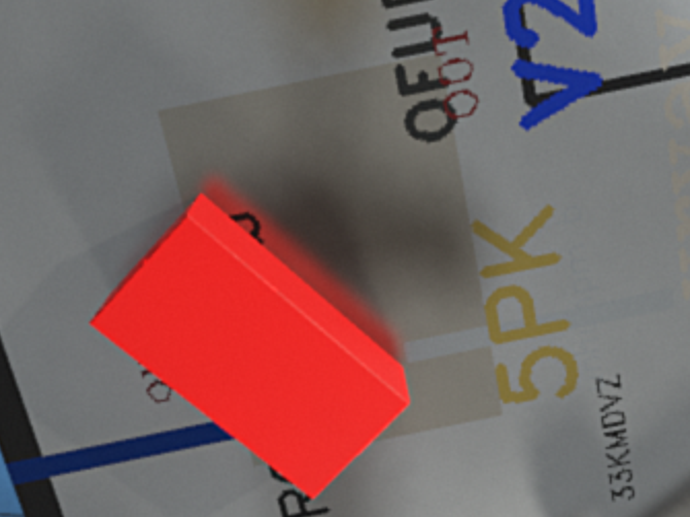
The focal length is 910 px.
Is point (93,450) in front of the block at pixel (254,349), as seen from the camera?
No.
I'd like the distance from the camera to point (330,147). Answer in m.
Approximately 0.241 meters.
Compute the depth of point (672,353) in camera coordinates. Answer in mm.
Approximately 259 millimeters.
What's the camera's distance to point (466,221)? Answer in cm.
Approximately 24.7 centimeters.
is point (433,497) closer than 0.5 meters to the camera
Yes.
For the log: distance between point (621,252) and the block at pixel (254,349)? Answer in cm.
Approximately 10.5 centimeters.
